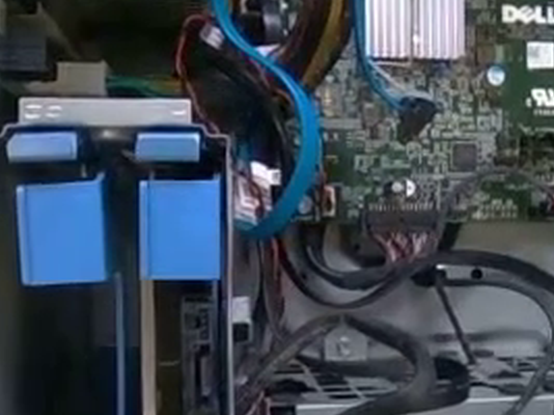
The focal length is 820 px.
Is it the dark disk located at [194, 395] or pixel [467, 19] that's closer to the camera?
the dark disk located at [194, 395]
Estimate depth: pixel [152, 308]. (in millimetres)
222 millimetres
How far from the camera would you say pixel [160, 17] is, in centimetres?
33.4 centimetres
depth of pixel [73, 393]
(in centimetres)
35.3 centimetres
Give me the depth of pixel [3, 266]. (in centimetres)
25.6 centimetres
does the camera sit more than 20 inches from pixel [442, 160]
no
